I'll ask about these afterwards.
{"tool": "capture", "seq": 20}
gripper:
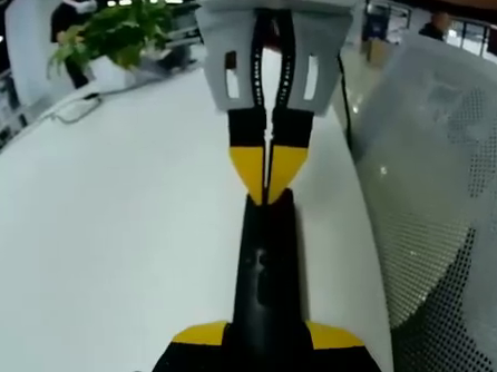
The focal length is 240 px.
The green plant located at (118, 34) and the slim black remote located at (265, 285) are 0.667 m apart.
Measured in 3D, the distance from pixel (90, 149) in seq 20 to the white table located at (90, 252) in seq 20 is 0.227 m.
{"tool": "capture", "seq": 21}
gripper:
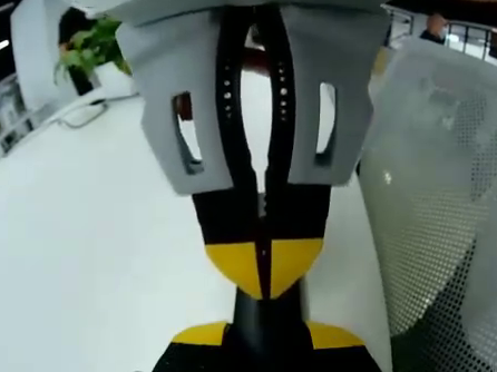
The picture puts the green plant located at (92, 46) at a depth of 0.462 m.
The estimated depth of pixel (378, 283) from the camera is 0.134 m.
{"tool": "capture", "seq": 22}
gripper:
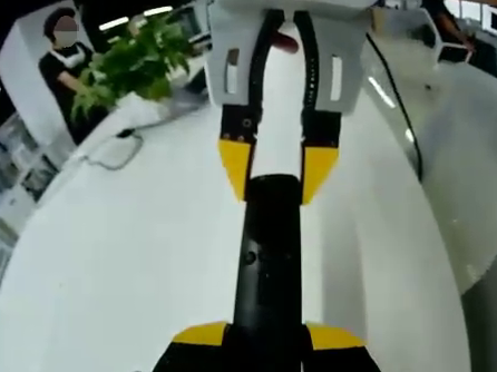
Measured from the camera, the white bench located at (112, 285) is 0.300 m away.
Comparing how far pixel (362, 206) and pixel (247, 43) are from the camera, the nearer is pixel (247, 43).
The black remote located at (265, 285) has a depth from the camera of 0.119 m.
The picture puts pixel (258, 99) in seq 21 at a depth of 0.411 m.
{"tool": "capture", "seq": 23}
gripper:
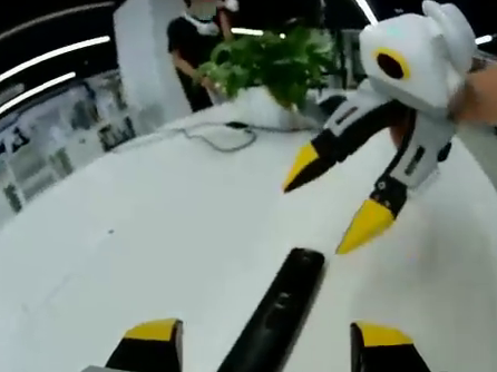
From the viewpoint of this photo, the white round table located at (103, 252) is 0.304 m away.
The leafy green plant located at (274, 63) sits 0.536 m from the camera.
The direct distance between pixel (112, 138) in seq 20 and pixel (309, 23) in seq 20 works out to 0.353 m.
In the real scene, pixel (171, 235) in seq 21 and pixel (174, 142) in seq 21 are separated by 0.133 m, point to point.
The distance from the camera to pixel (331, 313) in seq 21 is 0.125 m.
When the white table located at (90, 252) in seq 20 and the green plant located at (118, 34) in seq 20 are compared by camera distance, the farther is the green plant.
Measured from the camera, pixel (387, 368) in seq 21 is 0.088 m away.
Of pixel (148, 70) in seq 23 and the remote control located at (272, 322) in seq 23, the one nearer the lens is the remote control located at (272, 322) in seq 23.
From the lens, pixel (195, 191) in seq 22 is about 0.377 m away.
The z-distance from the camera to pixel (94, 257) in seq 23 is 0.296 m.
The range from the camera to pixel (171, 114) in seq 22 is 0.628 m.
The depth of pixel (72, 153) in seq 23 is 1.629 m.
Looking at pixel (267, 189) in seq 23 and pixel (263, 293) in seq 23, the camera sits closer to pixel (263, 293) in seq 23.
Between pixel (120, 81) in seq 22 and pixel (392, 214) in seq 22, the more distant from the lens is pixel (120, 81) in seq 22.
